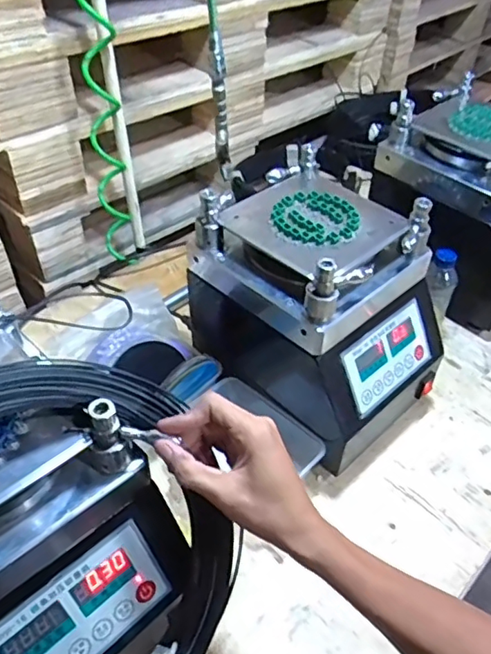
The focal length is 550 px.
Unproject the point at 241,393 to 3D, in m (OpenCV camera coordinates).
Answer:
(-0.005, 0.090, 0.728)

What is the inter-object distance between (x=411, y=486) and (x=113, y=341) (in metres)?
0.436

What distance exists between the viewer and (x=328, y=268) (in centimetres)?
54.2

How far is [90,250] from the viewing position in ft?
3.619

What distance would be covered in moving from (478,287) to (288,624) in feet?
1.981

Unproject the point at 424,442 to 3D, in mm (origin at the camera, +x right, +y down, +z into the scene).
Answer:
(255, 165, 756)

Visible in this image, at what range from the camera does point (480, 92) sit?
7.014 ft

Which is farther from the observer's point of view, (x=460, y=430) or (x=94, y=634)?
(x=460, y=430)

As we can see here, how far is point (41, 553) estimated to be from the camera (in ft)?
1.434

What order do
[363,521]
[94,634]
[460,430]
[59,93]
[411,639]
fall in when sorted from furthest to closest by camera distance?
[59,93] > [460,430] > [363,521] > [94,634] > [411,639]

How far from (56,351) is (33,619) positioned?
34.2cm

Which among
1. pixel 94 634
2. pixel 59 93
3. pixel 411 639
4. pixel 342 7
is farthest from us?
pixel 342 7

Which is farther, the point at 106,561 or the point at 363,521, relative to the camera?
the point at 363,521

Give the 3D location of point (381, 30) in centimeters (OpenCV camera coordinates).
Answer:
(33.5, -72.2, 139.0)

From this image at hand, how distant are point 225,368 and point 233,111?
0.694 meters

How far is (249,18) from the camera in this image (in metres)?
1.089

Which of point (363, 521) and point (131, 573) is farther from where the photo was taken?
point (363, 521)

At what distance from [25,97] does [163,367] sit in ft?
1.538

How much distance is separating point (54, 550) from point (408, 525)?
43.1cm

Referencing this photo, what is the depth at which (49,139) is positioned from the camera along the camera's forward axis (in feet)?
2.994

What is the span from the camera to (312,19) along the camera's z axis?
4.557 feet

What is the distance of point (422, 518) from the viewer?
0.674m

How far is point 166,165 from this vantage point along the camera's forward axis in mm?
1143
